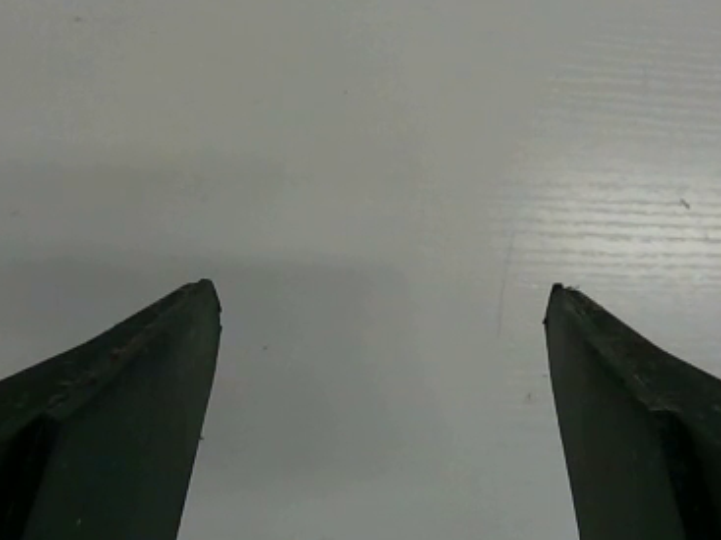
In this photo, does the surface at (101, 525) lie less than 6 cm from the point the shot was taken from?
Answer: no
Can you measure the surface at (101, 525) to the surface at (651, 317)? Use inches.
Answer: 9.1 in
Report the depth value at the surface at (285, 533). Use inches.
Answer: 11.7 in
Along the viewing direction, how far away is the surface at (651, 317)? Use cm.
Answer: 28.4 cm
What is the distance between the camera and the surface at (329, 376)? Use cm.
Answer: 29.3 cm
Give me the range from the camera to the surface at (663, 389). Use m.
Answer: 0.092 m
